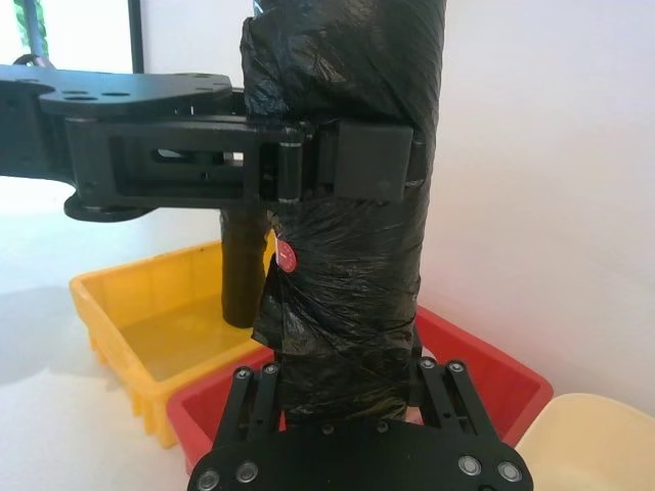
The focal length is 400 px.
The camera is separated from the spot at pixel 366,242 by 11.0 cm.
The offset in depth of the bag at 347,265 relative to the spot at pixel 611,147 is -19.6 cm.
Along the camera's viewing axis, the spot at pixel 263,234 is 40.2 cm out.
